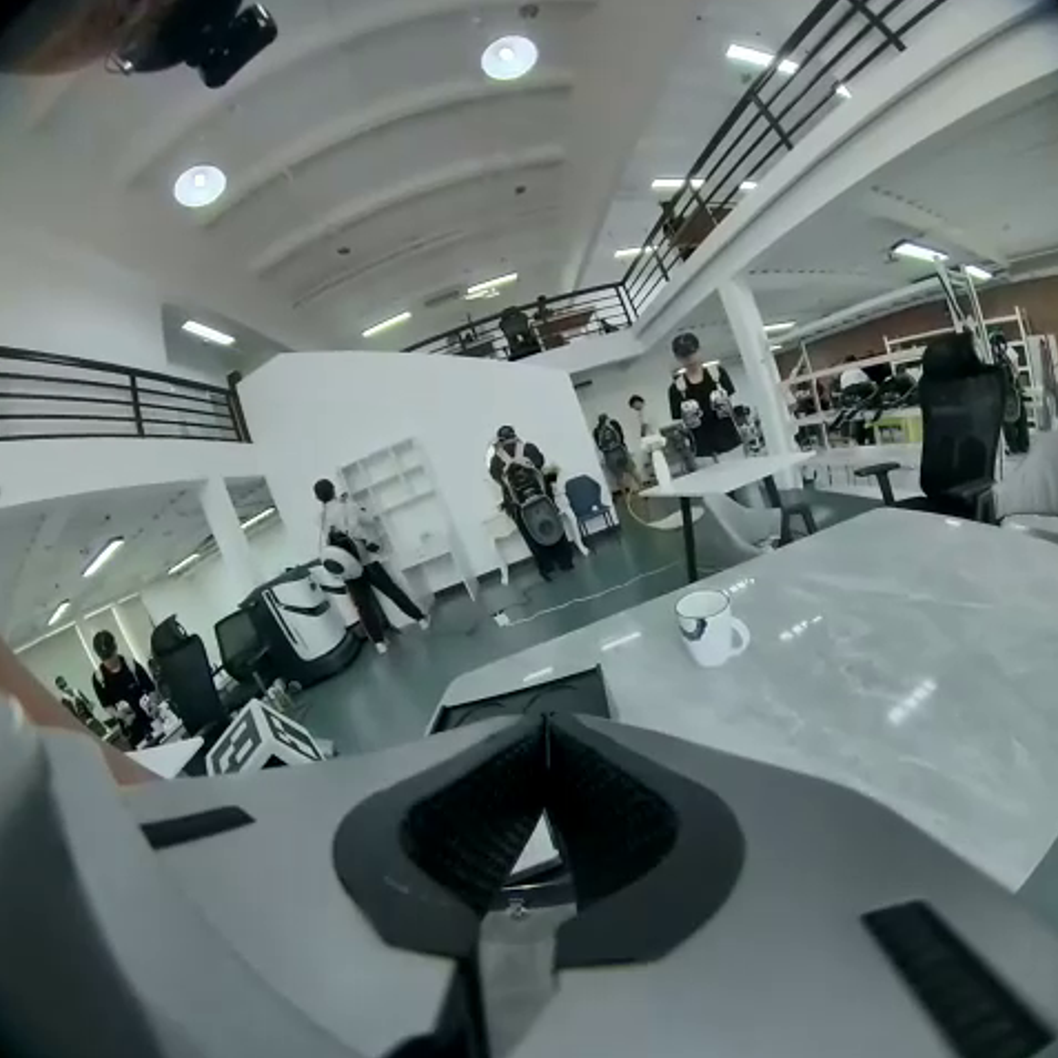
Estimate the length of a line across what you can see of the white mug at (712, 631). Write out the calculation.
Physical size ≈ 11.6 cm
Edges: (689, 592), (729, 659)
Size in pixels = √((729 - 689)² + (659 - 592)²) = 78 px
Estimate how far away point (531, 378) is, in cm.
368.0
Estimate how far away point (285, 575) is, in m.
2.690
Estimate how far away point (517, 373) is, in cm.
364.6
